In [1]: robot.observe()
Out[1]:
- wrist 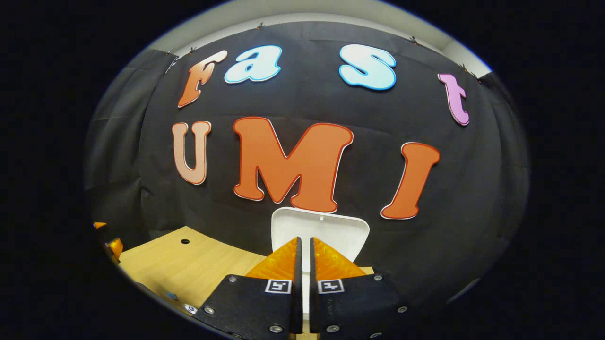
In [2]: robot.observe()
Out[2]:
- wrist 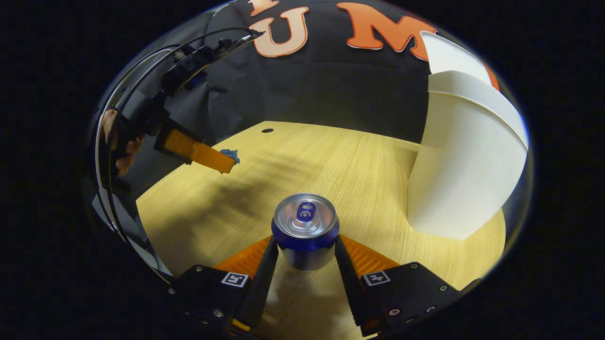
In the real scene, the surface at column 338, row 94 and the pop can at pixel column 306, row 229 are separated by 0.538 meters, point to point.
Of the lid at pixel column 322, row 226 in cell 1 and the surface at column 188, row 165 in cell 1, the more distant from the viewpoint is the surface at column 188, row 165 in cell 1.
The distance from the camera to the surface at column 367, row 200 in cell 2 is 0.259 meters.
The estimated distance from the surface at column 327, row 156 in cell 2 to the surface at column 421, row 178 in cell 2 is 0.256 meters.
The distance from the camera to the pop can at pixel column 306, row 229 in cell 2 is 0.113 meters.
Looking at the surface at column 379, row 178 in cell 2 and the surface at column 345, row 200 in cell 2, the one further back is the surface at column 379, row 178 in cell 2.
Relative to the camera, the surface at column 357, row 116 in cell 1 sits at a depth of 0.352 meters.
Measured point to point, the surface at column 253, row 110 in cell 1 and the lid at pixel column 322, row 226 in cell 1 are 0.387 meters apart.
